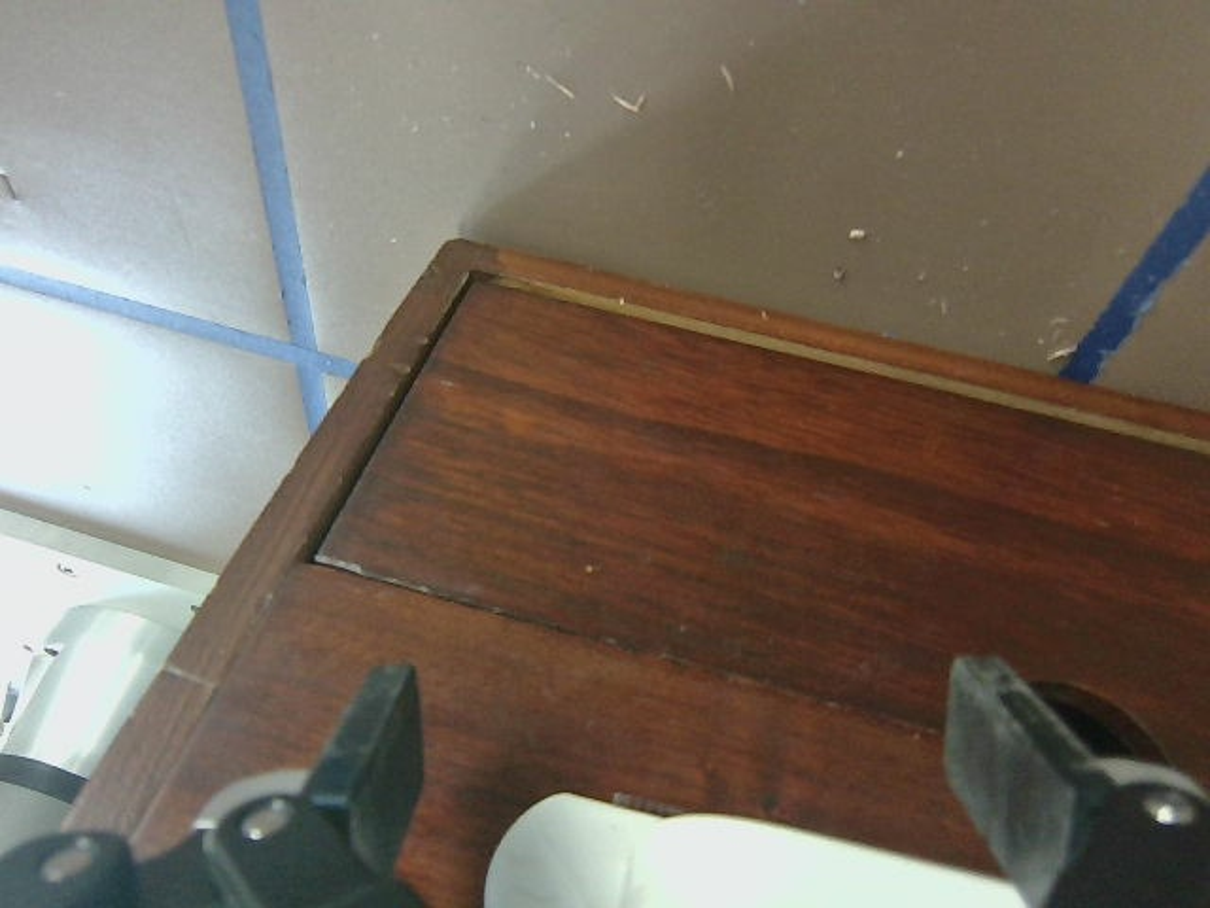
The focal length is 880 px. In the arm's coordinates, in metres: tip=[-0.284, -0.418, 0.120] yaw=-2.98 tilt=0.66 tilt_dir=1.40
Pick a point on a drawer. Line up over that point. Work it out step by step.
Drawer: at (757, 528)
Going straight down, the gripper lands at: (779, 262)
Gap right in the picture ≈ 0.008 m (measured in the arm's xy plane; from this camera angle, the point appears left of the landing spot)
Gap up in the picture ≈ -0.018 m
Picture right, in the arm's axes = (cos(yaw), sin(yaw)) = (cos(-2.98), sin(-2.98)) = (-0.987, -0.161)
Picture up, in the arm's axes = (-sin(yaw), cos(yaw)) = (0.161, -0.987)
Move = gap right · picture right + gap up · picture up = 0.008 · (-0.987, -0.161) + (-0.018) · (0.161, -0.987) = (-0.011, 0.016) m
Goal = tip + move = (-0.284, -0.418) + (-0.011, 0.016) = (-0.295, -0.402) m
Length of the move = √((-0.011)² + 0.016²) = 0.019 m
Already lined up (within 0.02 m)? 0.019 < 0.02, so yes
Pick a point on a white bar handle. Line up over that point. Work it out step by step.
White bar handle: at (634, 863)
Going straight down, the gripper lands at: (779, 262)
Gap right in the picture ≈ -0.002 m
Gap up in the picture ≈ -0.018 m
Picture right, in the arm's axes = (cos(yaw), sin(yaw)) = (cos(-2.98), sin(-2.98)) = (-0.987, -0.161)
Picture up, in the arm's axes = (-sin(yaw), cos(yaw)) = (0.161, -0.987)
Move = gap right · picture right + gap up · picture up = -0.002 · (-0.987, -0.161) + (-0.018) · (0.161, -0.987) = (-0.001, 0.018) m
Goal = tip + move = (-0.284, -0.418) + (-0.001, 0.018) = (-0.285, -0.400) m
Length of the move = √((-0.001)² + 0.018²) = 0.018 m
Already lined up (within 0.02 m)? 0.018 < 0.02, so yes
